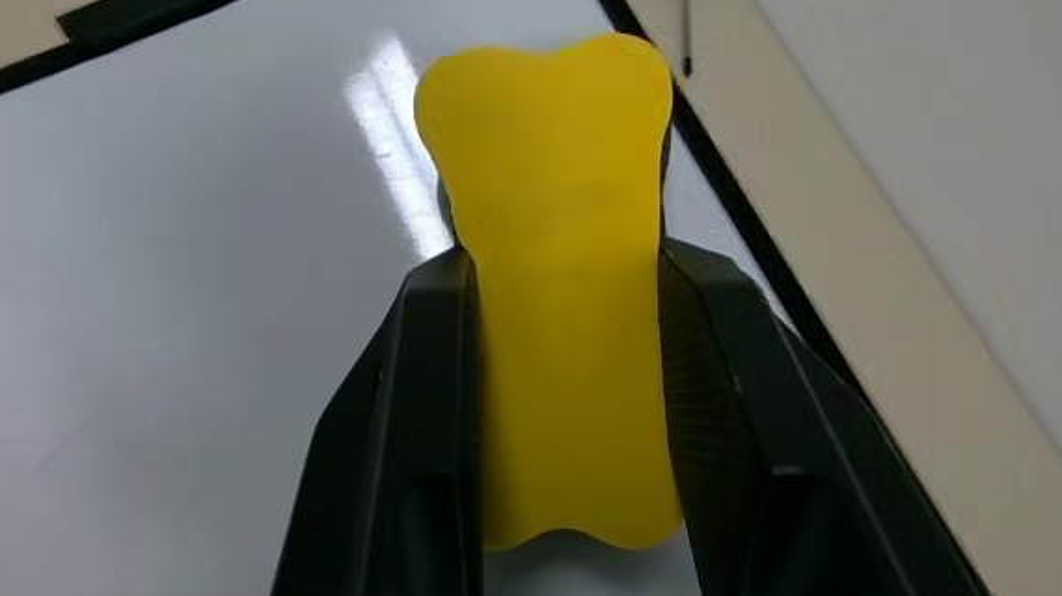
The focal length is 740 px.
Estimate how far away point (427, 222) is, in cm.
12.1
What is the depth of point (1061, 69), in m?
0.141
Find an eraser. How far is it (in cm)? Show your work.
Position in the image: (558, 261)
Edges: (541, 50), (554, 529)
Span in the image = sqrt((554 - 541)**2 + (529 - 50)**2) = 479 px
True span ~ 6.1 cm
Depth = focal length * true span / span in the image = 740 * 6.1 / 479 = 9.4 cm
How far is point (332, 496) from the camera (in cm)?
6.2
